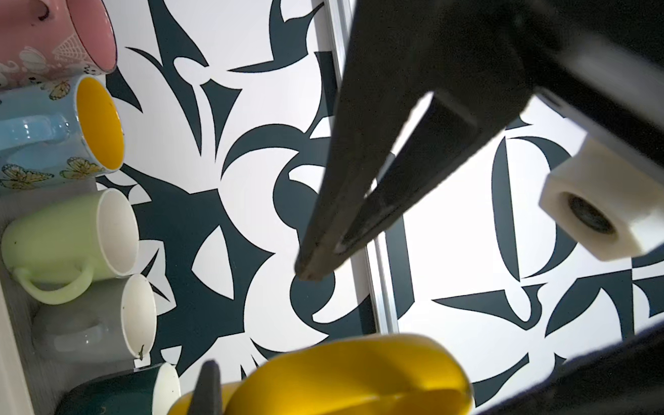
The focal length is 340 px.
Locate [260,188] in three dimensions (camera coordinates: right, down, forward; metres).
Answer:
(-0.121, -0.029, 0.540)

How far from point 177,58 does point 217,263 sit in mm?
312

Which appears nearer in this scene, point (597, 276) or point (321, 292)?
point (321, 292)

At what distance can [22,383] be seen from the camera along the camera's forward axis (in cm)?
25.1

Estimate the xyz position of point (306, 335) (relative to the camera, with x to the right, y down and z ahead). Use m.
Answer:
(-0.049, 0.204, 0.581)

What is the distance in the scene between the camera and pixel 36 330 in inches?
11.13

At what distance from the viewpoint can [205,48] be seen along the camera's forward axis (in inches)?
19.68

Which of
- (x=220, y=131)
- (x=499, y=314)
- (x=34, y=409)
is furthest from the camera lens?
(x=499, y=314)

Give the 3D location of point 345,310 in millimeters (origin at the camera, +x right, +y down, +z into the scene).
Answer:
(15, 162, 588)

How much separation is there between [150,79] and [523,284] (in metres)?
0.674

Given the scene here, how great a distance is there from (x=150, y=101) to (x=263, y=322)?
386 millimetres

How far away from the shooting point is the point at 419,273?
0.598m

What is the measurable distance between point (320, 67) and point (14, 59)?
0.394 meters

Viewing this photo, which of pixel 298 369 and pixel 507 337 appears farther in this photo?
pixel 507 337

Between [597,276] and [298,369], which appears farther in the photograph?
[597,276]

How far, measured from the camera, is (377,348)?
8.8 cm

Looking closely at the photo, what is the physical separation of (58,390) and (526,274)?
0.676 m

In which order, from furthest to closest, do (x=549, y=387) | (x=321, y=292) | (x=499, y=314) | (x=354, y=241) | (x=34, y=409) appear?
(x=499, y=314) > (x=321, y=292) > (x=34, y=409) > (x=354, y=241) > (x=549, y=387)

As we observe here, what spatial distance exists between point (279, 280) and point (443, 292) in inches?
10.61

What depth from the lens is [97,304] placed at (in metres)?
0.287

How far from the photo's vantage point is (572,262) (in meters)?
0.638

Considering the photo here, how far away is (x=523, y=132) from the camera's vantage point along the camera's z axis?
60.2 centimetres

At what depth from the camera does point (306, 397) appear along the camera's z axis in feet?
0.246
